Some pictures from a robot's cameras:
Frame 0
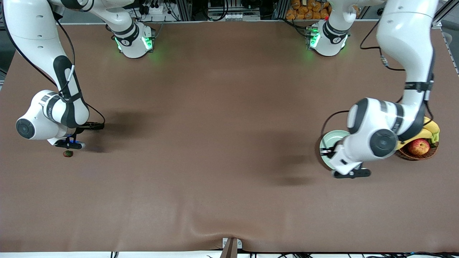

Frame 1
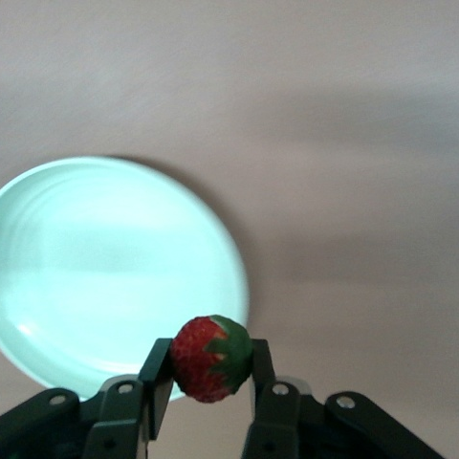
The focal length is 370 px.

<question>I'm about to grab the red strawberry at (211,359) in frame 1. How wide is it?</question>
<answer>About 3.0cm across.</answer>
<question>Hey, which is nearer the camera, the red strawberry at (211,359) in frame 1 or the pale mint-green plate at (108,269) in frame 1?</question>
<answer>That's the red strawberry.</answer>
